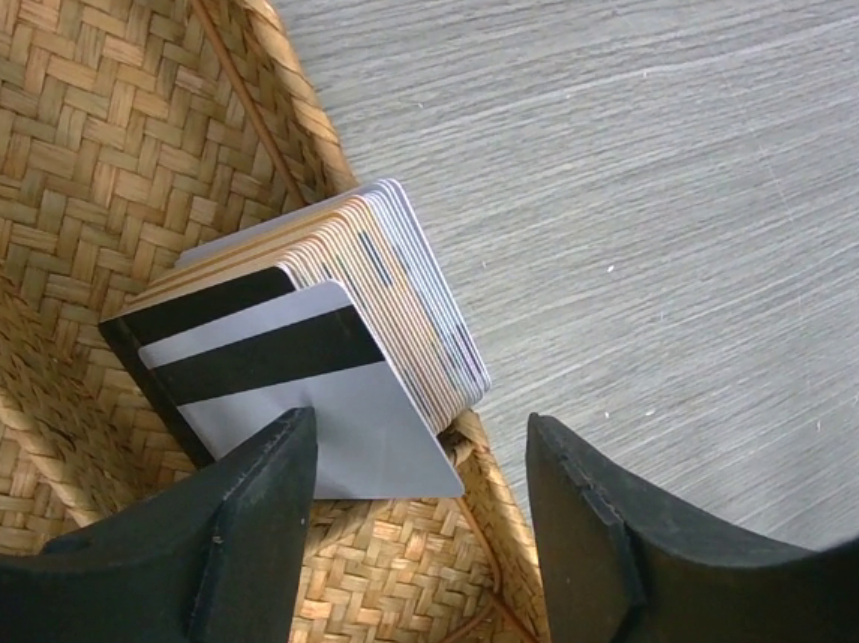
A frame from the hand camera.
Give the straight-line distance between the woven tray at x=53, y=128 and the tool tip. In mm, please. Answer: 121mm.
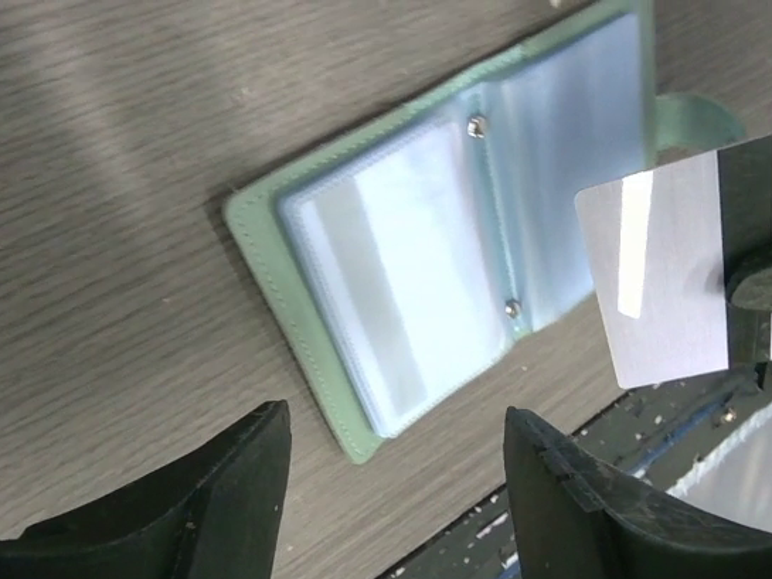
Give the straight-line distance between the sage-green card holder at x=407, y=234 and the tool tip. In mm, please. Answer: 58mm.
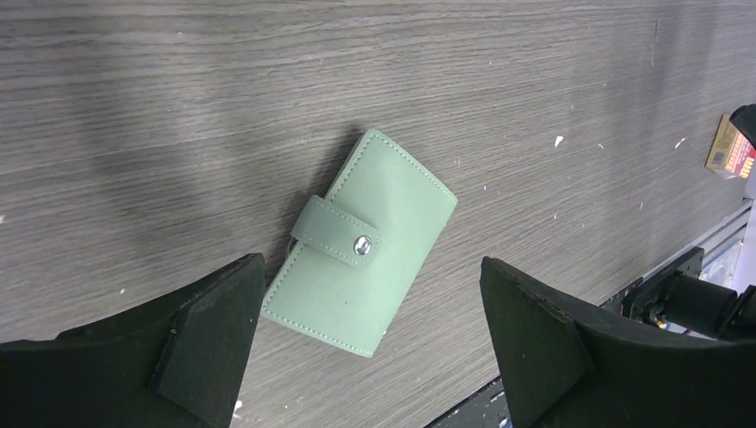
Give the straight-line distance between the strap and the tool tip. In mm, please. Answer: 38mm.
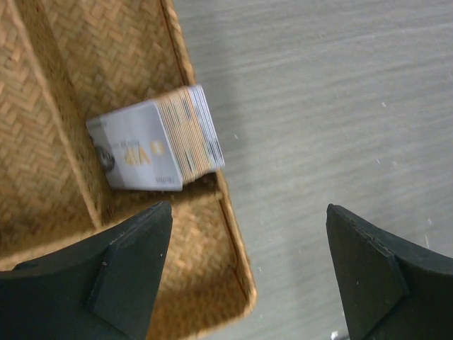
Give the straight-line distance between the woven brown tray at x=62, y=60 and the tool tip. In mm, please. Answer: 181mm.
